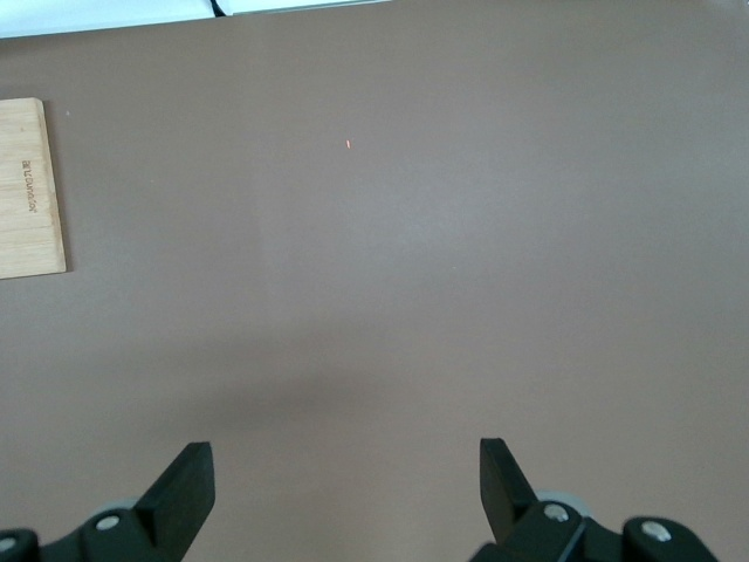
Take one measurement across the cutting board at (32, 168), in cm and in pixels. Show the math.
True size ≈ 24.2 cm
Edge pixels: (32, 98), (32, 274)
Apparent size = 274 - 98 = 176 px
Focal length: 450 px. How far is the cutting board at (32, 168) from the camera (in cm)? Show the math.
Depth = focal length · true size / apparent size = 450 · 24.2 / 176 = 61.9 cm
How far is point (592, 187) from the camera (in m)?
0.651
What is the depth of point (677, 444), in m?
0.665
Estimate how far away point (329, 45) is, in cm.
63.5
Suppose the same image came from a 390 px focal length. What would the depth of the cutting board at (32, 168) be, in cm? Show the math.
Depth = focal length · true size / apparent size = 390 · 24.2 / 176 = 53.6 cm
